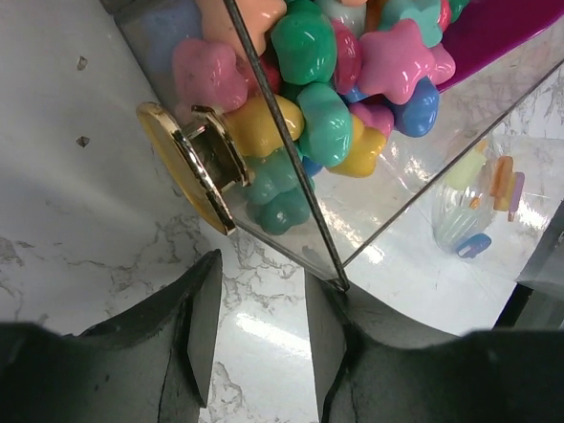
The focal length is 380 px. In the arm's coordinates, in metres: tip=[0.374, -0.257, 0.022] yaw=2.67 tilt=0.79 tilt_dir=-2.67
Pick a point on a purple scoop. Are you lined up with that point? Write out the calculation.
Purple scoop: pixel (507, 12)
Going straight down, the gripper lands at: (245, 247)
Gap right in the image ~ 0.093 m
Gap up in the image ~ 0.092 m
Image right, in the arm's axes = (cos(yaw), sin(yaw)) = (cos(2.67), sin(2.67)) = (-0.891, 0.454)
Image up, in the arm's axes = (-sin(yaw), cos(yaw)) = (-0.454, -0.891)
Move = gap right * image right + gap up * image up = 0.093 * (-0.891, 0.454) + 0.092 * (-0.454, -0.891) = (-0.125, -0.040) m
New position = tip + move = (0.374, -0.257) + (-0.125, -0.040) = (0.249, -0.297) m
Distance to move = sqrt((-0.125)**2 + (-0.040)**2) = 0.131 m
Lined up (within 0.02 m)? 0.131 >= 0.02, so no
